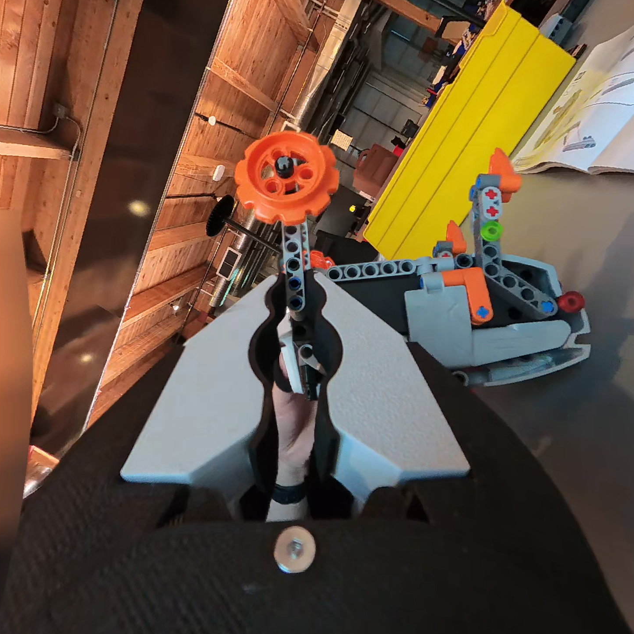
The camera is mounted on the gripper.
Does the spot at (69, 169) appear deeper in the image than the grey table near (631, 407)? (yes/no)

Yes.

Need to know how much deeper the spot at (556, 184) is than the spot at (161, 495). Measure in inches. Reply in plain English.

Around 8.3 inches, I think.

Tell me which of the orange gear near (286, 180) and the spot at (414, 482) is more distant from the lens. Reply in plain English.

The orange gear near (286, 180), by depth.

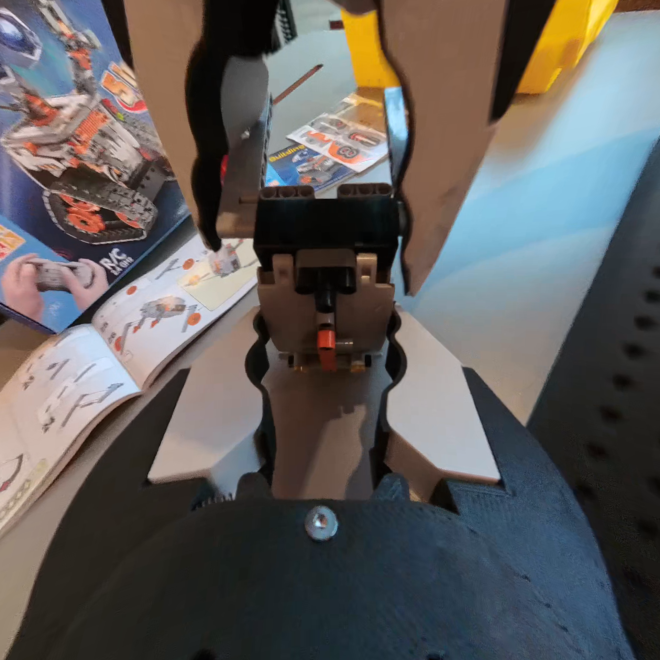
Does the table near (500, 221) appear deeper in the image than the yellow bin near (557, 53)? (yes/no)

No.

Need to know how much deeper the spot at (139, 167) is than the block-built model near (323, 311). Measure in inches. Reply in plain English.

Around 6.8 inches, I think.

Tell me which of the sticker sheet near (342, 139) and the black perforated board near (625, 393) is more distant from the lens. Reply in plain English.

The sticker sheet, by depth.

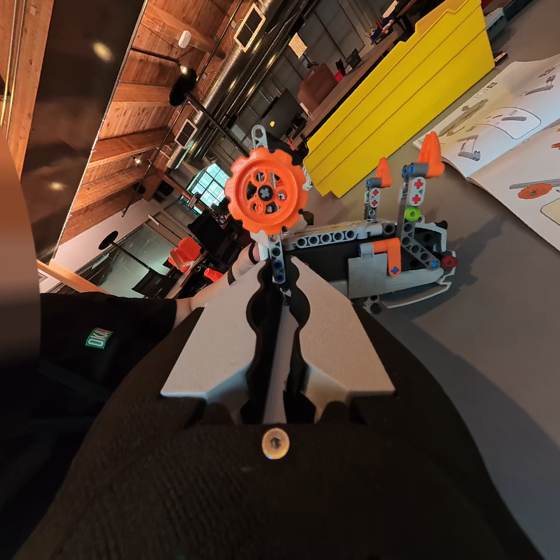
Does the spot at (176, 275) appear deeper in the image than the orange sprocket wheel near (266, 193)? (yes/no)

Yes.

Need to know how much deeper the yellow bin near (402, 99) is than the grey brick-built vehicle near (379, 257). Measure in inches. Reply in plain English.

Around 8.1 inches, I think.

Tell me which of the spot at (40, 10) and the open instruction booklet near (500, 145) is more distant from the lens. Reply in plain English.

The spot at (40, 10), by depth.

